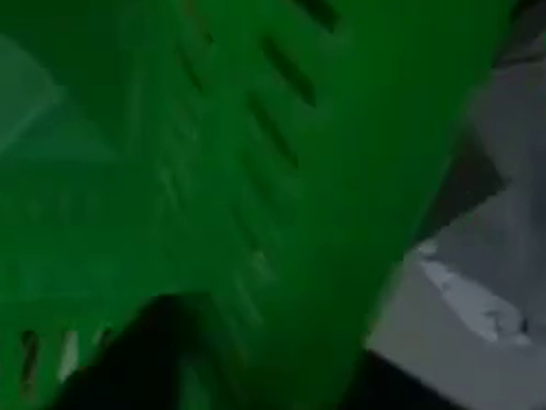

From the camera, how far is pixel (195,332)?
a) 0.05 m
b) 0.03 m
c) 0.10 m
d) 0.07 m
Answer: c)
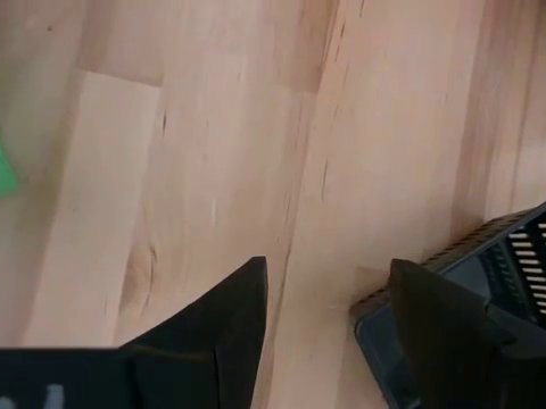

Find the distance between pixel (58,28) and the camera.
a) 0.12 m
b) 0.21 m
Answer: b)
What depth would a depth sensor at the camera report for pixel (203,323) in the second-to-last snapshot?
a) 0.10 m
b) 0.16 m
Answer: a)
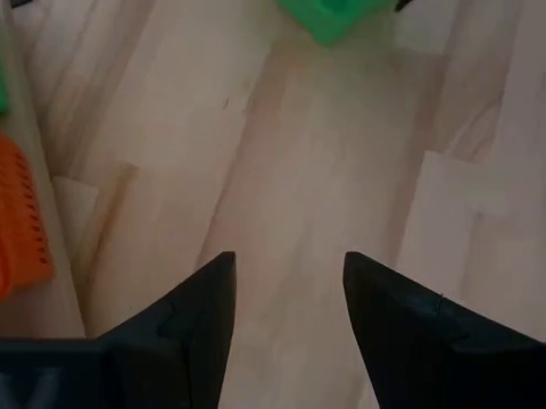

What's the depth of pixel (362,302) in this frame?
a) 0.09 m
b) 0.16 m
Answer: a)
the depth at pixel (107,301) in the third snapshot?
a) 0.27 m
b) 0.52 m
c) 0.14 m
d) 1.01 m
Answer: a)
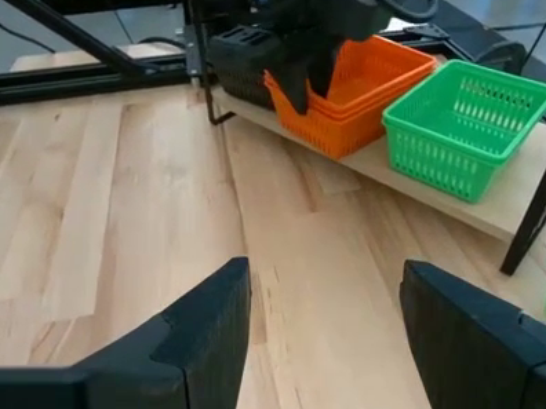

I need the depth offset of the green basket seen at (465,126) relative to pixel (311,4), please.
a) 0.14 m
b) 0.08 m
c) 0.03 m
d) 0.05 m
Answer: a)
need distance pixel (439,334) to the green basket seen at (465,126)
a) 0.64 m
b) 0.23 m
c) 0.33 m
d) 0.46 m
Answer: d)
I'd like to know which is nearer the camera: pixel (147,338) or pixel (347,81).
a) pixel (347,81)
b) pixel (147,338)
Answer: b)
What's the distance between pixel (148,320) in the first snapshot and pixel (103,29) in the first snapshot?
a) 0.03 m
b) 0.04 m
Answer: b)
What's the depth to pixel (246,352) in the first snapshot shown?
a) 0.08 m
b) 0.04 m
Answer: a)
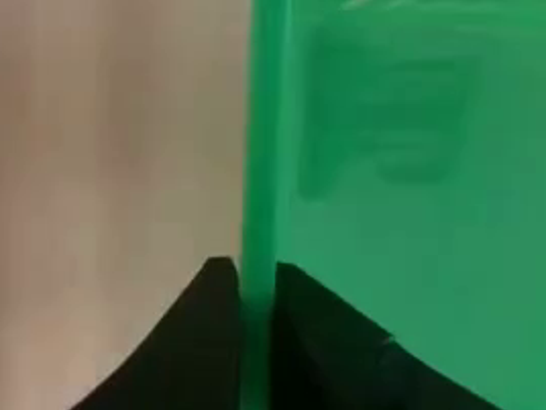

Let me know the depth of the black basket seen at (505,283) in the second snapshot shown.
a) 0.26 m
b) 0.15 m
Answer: a)
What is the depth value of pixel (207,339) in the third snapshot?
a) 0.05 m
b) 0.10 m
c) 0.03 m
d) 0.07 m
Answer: d)
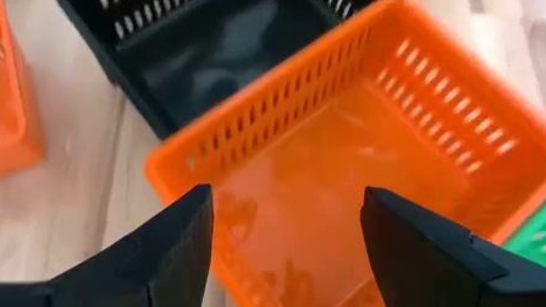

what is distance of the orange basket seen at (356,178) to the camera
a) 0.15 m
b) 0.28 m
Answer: b)
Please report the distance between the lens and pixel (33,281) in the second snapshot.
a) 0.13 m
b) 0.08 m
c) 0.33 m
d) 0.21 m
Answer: d)
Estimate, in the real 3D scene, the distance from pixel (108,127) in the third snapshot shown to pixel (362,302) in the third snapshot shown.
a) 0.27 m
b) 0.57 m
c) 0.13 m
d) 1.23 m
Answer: a)
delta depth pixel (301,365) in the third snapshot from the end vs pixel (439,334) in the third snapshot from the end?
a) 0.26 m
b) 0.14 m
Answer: a)
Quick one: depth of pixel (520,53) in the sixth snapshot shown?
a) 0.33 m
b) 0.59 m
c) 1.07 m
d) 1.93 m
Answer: a)
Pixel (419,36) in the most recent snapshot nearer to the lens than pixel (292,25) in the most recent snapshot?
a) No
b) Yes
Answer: b)
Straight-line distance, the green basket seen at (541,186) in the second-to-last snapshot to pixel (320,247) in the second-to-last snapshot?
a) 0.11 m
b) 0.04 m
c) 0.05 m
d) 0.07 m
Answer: c)
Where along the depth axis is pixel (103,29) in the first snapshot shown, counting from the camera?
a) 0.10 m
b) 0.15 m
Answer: a)
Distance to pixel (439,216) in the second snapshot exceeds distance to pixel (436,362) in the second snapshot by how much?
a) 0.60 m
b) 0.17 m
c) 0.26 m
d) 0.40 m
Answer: b)
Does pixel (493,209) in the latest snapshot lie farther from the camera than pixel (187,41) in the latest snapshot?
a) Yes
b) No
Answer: b)
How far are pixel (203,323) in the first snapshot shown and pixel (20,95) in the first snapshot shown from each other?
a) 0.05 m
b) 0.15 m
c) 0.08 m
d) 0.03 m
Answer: a)
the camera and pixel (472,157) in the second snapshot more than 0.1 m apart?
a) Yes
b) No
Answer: a)
